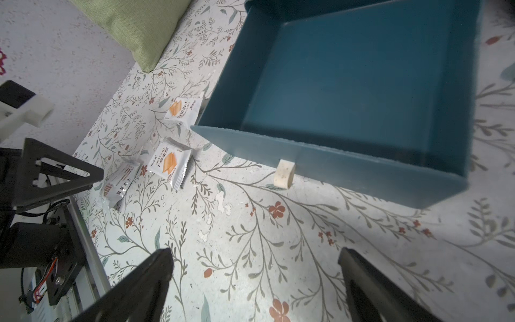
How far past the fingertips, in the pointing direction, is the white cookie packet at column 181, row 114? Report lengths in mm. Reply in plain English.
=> Projected onto the approach axis, the distance from the fingertips to the white cookie packet at column 181, row 114 comes to 222 millimetres.
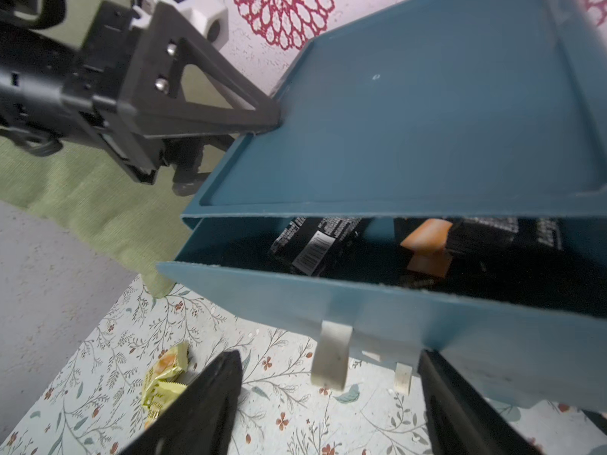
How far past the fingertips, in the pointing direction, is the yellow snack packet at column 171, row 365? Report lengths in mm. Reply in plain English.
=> Projected onto the approach axis, the distance from the fingertips to the yellow snack packet at column 171, row 365 comes to 166 millimetres.
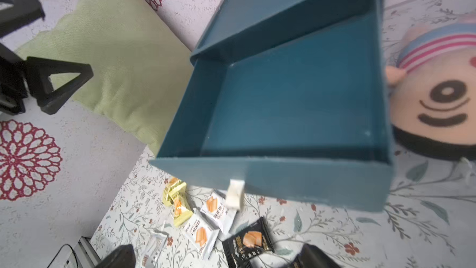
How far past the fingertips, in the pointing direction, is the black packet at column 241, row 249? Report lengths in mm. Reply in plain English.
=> Projected onto the approach axis, the distance from the fingertips to the black packet at column 241, row 249 comes to 131 millimetres.
